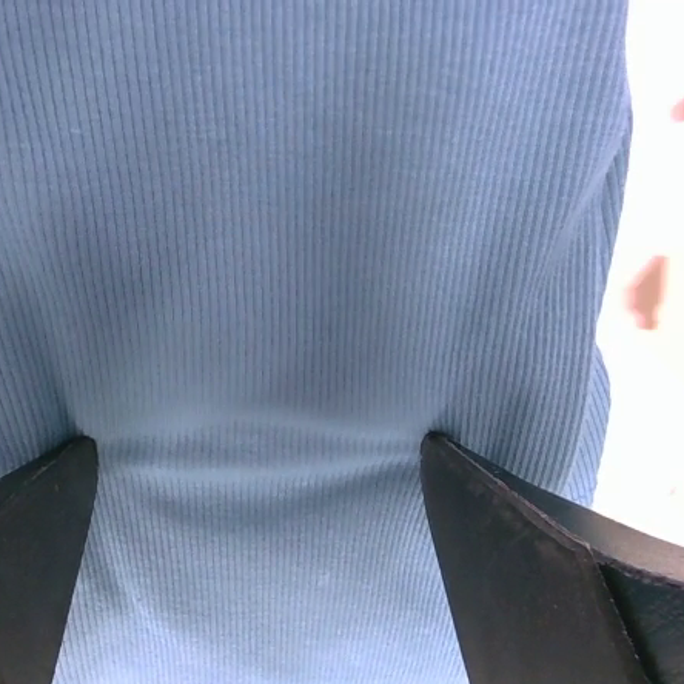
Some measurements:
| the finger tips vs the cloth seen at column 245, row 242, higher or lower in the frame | Lower. |
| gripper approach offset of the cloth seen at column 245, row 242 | 0.2 inches. |
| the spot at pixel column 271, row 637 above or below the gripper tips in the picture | Below. |
